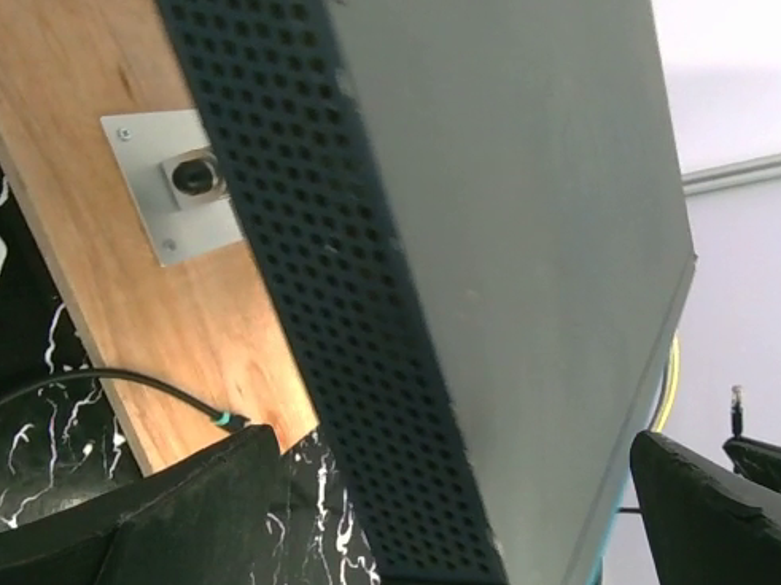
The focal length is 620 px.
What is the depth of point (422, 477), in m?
0.155
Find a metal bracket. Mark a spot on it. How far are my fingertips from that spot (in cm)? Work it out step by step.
Where the fingertips would meet: at (452, 439), depth ≈ 14.9 cm
Metal bracket: at (148, 142), depth ≈ 41.7 cm
Ahead = object depth − fingertip depth = 41.7 − 14.9 = 26.8 cm
Right of the fingertips ≈ -21.0 cm
Down from the fingertips ≈ -16.6 cm
Distance = √(ahead² + right² + down²) = √(26.8² + (-21.0)² + (-16.6)²) = 37.9 cm
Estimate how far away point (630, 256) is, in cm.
32.0
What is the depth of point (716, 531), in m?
0.102
